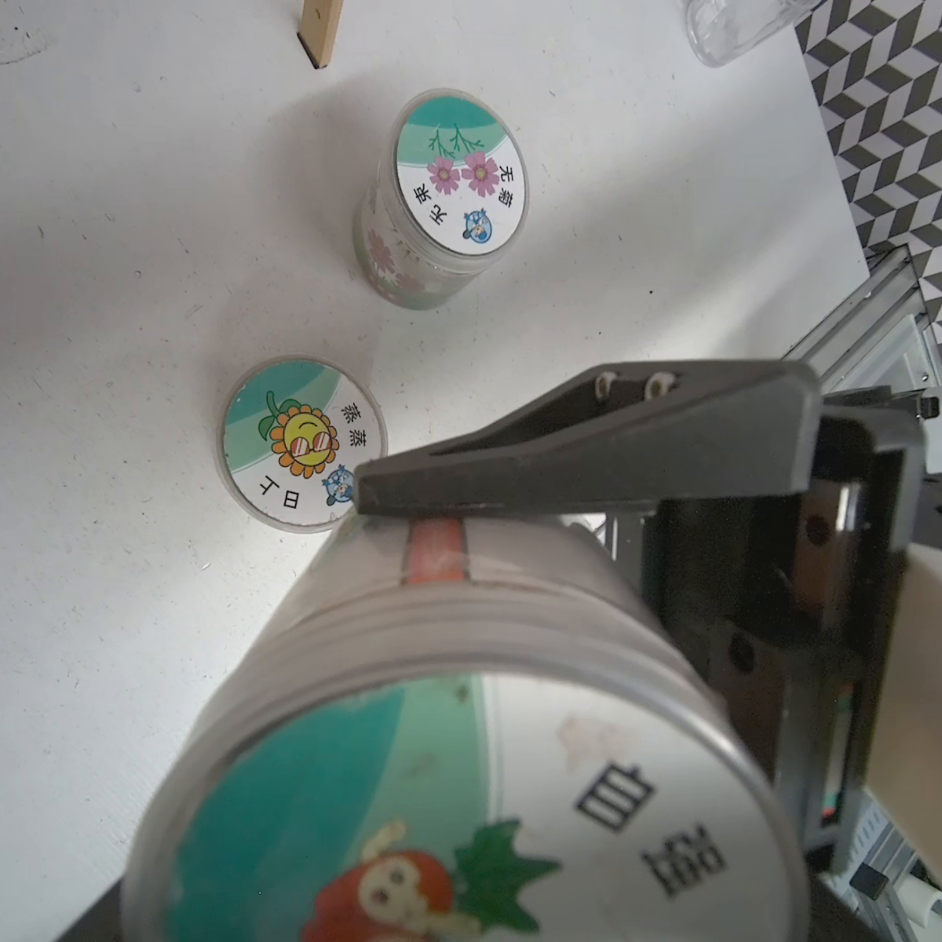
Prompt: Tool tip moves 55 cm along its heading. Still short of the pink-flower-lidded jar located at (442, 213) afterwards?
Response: no

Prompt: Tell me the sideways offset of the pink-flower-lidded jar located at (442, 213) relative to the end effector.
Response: 0.2 cm right, more or less.

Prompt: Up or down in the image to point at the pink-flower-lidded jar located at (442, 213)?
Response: Move the hand up.

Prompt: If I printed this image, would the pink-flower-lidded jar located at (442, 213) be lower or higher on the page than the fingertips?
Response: The pink-flower-lidded jar located at (442, 213) is higher in the image.

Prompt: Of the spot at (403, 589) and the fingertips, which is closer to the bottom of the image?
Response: The fingertips are closer to the bottom edge than the spot at (403, 589).

